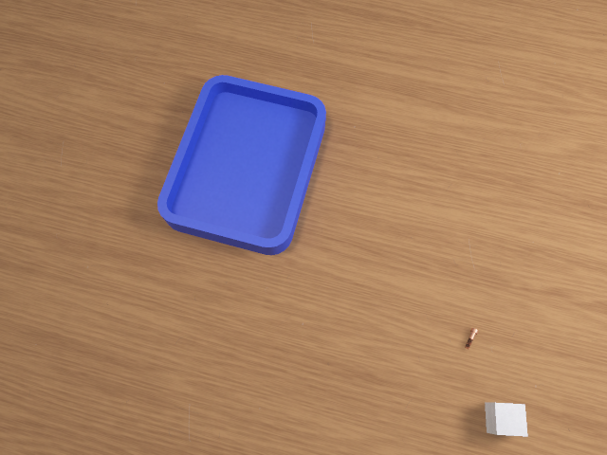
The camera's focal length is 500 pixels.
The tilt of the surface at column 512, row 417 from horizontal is 0°.
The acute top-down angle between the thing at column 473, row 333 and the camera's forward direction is 31°.
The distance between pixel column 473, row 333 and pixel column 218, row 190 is 0.265 metres.
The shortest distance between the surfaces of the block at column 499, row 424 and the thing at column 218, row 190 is 0.215 metres.
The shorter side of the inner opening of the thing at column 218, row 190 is 0.109 metres.
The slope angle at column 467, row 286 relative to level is 0°.
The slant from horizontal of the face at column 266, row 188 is 0°.
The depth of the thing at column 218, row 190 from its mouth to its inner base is 0.017 metres.
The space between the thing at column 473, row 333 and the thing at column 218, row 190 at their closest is 0.178 metres.
